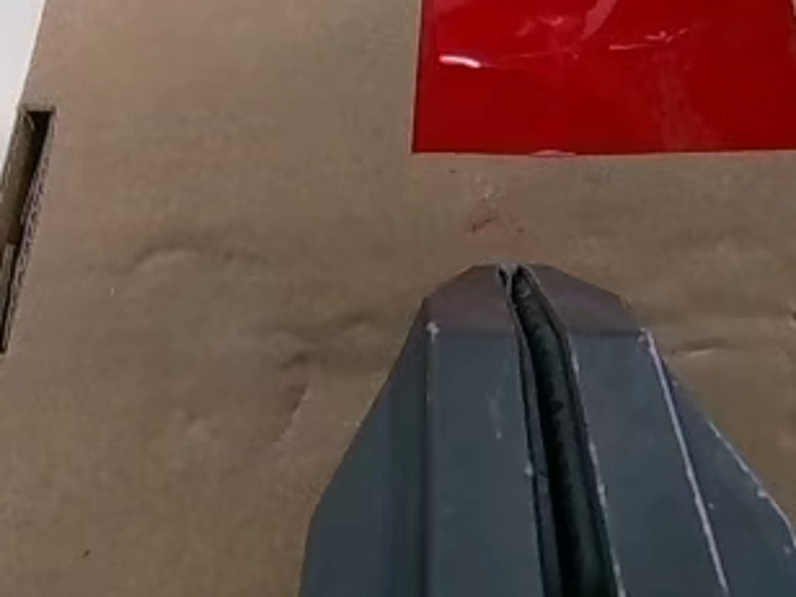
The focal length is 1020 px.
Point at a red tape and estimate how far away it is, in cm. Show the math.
Position in the image: (585, 29)
Edge pixels: (421, 16), (791, 7)
Span in the image = sqrt((791 - 421)^2 + (16 - 7)^2) = 370 px
True span: about 4.5 cm
Depth = focal length * true span / span in the image = 1020 * 4.5 / 370 = 12.4 cm
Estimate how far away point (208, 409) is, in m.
0.102
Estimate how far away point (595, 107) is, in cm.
11.8
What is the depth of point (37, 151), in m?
0.125
